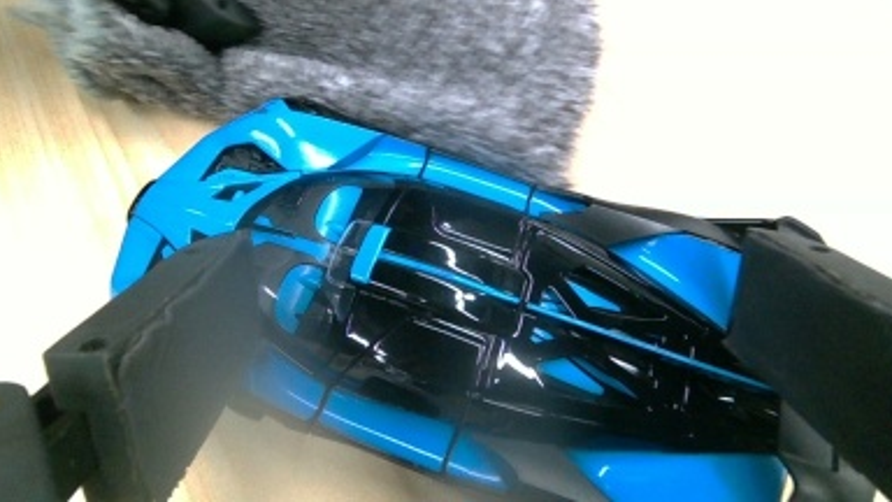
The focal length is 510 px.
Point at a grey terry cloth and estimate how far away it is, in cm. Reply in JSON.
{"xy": [433, 38], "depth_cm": 12.1}
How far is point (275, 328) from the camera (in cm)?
8.5
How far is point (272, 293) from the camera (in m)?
0.087
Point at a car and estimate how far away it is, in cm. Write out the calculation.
Location: (493, 310)
Edge pixels: (125, 232), (767, 386)
Size in pixels = sqrt((767 - 125)**2 + (386 - 232)**2) = 660 px
Physical size ~ 11.5 cm
Distance from the camera = focal length * physical size / size in pixels = 510 * 11.5 / 660 = 8.9 cm
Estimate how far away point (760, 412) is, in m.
0.075
